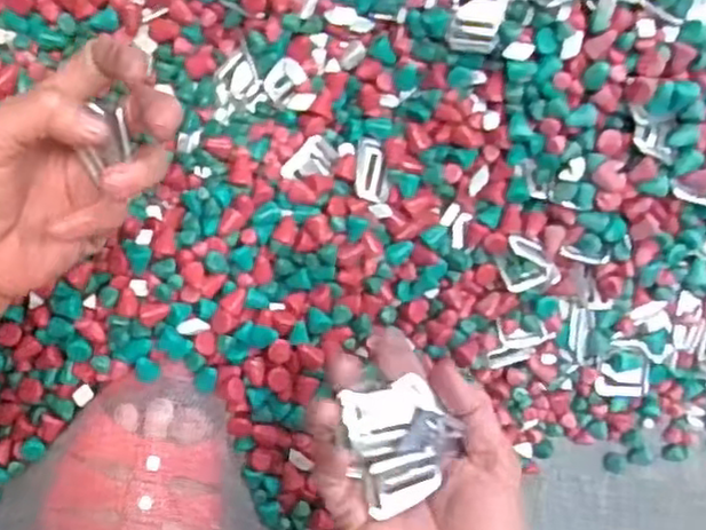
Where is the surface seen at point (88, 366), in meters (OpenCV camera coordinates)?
(-0.152, 0.058, 0.440)

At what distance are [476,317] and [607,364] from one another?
0.089m

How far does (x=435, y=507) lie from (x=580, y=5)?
28.1 cm

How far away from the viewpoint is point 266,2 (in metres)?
0.460

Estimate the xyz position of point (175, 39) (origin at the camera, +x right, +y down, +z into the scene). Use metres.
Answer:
(-0.105, -0.131, 0.468)

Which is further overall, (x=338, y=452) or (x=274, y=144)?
(x=274, y=144)

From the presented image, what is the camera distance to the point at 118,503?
424mm

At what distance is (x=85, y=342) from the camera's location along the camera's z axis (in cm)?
44.0

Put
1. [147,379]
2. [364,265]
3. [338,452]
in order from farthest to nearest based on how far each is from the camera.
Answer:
[364,265] → [147,379] → [338,452]

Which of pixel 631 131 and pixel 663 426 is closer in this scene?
pixel 631 131

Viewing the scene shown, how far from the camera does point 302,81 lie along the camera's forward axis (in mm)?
469

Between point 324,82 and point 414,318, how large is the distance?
151 mm

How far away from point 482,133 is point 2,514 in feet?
1.173

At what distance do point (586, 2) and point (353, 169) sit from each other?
6.07 inches

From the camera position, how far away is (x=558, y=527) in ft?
1.674

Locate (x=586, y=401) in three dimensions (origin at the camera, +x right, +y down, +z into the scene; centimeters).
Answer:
(14.7, 8.8, 51.9)

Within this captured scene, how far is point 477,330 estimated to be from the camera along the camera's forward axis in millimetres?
497

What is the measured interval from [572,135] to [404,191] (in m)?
0.098

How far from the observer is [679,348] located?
0.514 meters

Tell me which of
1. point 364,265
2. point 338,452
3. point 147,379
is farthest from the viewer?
point 364,265

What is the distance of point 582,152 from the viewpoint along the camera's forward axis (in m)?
0.467

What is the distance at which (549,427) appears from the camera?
0.513 m
